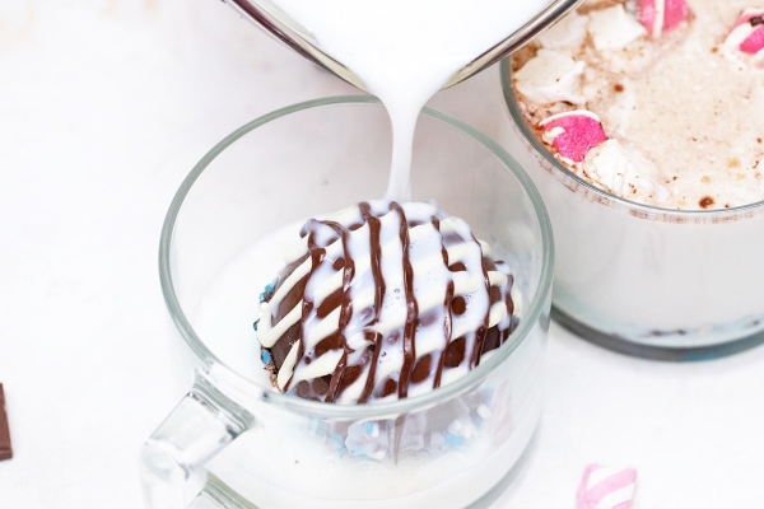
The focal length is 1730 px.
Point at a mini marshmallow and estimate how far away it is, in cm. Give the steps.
Pixel: (622, 172)
Edge pixels: (587, 153), (666, 195)
Size in the image = sqrt((666 - 587)^2 + (195 - 153)^2) = 89 px
Real size ≈ 2.2 cm
Depth = focal length * real size / size in the image = 1730 * 2.2 / 89 = 42.8 cm
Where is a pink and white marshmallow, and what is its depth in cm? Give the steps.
Pixel: (573, 134)
Edge pixels: (544, 132), (606, 136)
Size in the image = sqrt((606 - 544)^2 + (136 - 132)^2) = 62 px
Real size ≈ 1.6 cm
Depth = focal length * real size / size in the image = 1730 * 1.6 / 62 = 44.6 cm
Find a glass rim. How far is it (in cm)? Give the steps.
Pixel: (392, 405)
Edge pixels: (159, 260), (549, 290)
Size in the image = sqrt((549 - 159)^2 + (290 - 260)^2) = 391 px
Real size ≈ 8.6 cm
Depth = focal length * real size / size in the image = 1730 * 8.6 / 391 = 38.1 cm
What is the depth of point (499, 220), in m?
0.438
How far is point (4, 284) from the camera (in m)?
0.464
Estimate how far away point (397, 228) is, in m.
0.402
